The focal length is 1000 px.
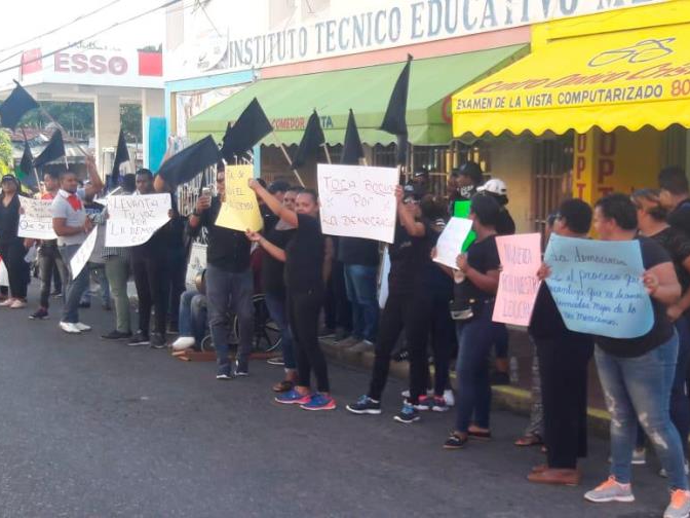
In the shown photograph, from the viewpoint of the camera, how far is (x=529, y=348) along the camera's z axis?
9.98m

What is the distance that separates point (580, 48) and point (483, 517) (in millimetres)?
5324

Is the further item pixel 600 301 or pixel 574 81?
pixel 574 81

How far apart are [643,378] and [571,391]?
677 millimetres

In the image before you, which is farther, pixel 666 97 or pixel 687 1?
pixel 687 1

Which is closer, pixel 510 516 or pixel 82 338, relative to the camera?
pixel 510 516

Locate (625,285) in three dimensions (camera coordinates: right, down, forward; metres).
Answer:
(1.46, 0.14, 5.19)

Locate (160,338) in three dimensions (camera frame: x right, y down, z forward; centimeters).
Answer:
(-193, 83, 1040)

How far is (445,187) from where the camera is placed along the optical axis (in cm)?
1223

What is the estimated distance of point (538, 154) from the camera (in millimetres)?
11006

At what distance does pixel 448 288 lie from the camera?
734 cm

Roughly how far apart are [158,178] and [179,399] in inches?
114

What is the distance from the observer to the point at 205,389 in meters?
8.50

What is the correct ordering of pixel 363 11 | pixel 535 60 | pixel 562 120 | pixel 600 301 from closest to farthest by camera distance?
1. pixel 600 301
2. pixel 562 120
3. pixel 535 60
4. pixel 363 11

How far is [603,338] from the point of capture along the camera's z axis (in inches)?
210

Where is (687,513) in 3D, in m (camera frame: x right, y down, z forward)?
(1.80, 1.34, 5.26)

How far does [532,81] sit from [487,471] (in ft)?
12.7

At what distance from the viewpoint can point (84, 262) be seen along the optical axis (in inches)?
433

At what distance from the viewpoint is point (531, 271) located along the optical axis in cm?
596

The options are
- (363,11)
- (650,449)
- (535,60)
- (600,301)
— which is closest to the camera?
(600,301)

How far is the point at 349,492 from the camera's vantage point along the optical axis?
5712 mm

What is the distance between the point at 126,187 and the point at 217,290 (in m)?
3.01

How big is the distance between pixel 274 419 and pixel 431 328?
1385 millimetres
